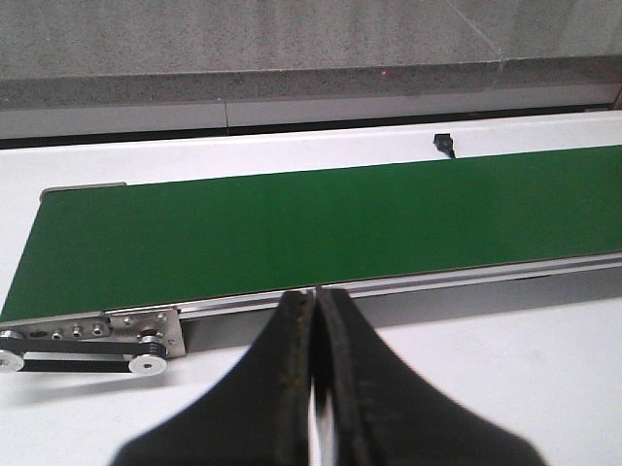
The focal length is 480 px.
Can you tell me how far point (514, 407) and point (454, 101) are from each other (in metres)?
0.435

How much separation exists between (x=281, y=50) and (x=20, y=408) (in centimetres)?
48.9

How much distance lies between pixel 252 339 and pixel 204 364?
4.6cm

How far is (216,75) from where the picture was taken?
1.945 feet

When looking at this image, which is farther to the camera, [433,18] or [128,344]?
[433,18]

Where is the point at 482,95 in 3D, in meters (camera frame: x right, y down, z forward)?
(0.243, -0.165, 0.683)

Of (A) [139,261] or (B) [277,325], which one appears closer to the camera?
(B) [277,325]

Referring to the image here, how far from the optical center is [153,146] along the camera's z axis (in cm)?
63.5

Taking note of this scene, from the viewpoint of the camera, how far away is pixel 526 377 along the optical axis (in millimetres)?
404

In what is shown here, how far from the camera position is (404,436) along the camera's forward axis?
61mm

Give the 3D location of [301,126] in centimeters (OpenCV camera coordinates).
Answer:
(-1.4, -12.0, 67.6)

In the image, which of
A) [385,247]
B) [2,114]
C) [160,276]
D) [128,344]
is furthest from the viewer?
[2,114]

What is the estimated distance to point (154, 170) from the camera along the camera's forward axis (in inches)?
23.51

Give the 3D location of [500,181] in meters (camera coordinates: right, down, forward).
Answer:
(0.191, -0.031, 0.486)

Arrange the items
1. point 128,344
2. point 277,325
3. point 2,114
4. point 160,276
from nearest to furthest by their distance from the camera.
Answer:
point 277,325 → point 128,344 → point 160,276 → point 2,114

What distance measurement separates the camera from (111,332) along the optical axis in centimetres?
36.6

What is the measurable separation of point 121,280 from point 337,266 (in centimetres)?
17.5

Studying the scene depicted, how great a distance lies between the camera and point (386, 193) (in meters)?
0.469

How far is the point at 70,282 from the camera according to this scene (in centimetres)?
37.9

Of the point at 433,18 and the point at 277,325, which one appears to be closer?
the point at 277,325

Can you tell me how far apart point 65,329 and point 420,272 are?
0.278 meters

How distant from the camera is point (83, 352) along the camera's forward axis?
1.142 feet

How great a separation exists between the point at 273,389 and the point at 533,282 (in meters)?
0.469
